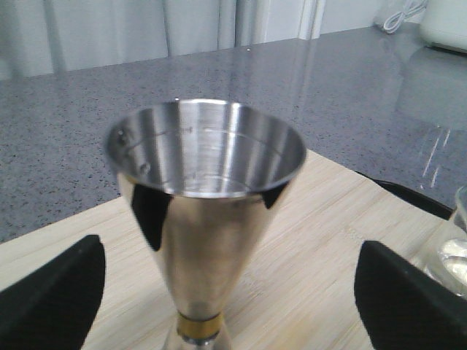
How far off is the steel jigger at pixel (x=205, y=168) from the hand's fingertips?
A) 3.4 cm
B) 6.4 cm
A) 3.4 cm
